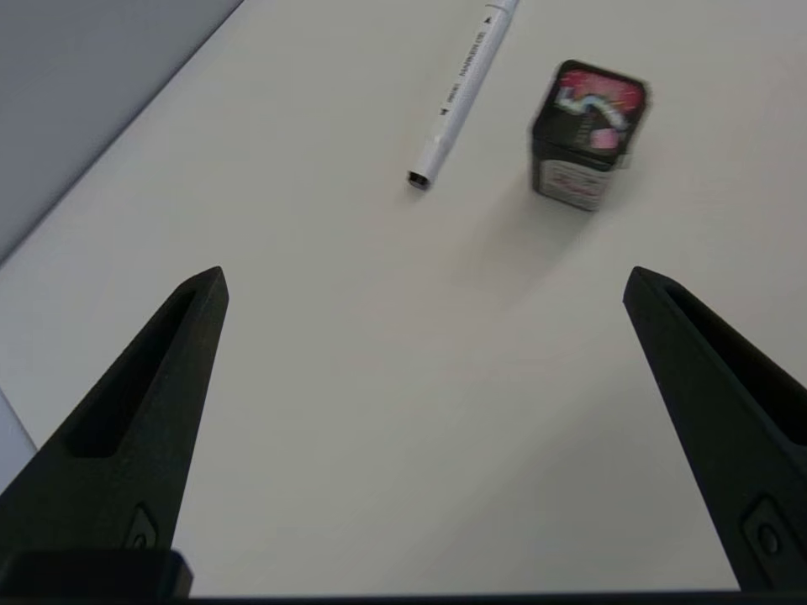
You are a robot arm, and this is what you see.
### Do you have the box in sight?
yep

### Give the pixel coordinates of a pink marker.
pink marker not visible

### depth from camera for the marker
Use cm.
33.4 centimeters

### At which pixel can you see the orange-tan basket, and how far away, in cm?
orange-tan basket not visible

